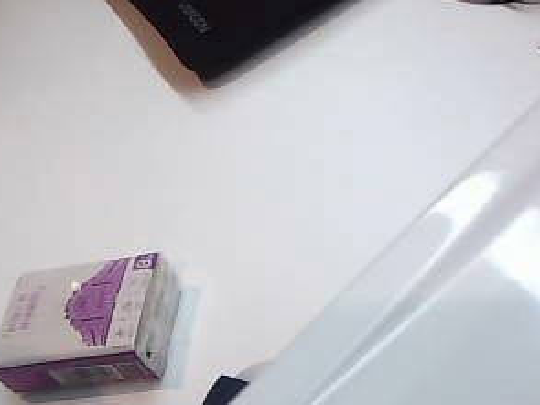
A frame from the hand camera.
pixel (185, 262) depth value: 39.2 centimetres
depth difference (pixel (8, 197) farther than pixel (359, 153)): 8.2 centimetres
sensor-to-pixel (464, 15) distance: 45.0 centimetres
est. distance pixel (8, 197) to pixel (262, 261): 19.0 centimetres
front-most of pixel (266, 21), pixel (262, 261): pixel (262, 261)
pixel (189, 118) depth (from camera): 47.6 centimetres
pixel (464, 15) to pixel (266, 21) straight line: 10.8 centimetres
